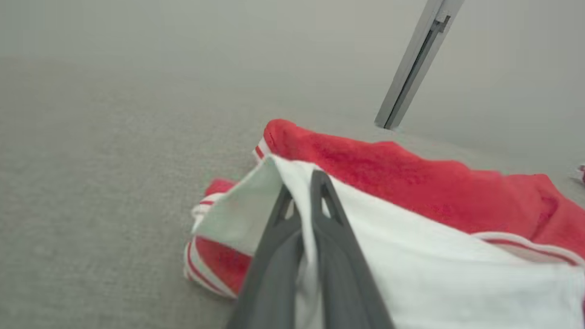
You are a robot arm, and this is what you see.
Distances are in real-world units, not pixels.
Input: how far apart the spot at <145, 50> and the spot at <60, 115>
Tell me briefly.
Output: Around 45.0cm, point to point.
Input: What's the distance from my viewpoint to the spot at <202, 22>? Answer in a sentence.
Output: Its depth is about 60.9cm.
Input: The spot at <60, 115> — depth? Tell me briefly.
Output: Approximately 26.6cm.
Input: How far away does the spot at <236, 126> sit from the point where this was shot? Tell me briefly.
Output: Estimated at 31.1cm.
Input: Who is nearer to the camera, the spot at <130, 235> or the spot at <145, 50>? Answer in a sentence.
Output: It's the spot at <130, 235>.
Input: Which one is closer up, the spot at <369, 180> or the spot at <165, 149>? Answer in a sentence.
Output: Pretty sure it's the spot at <369, 180>.
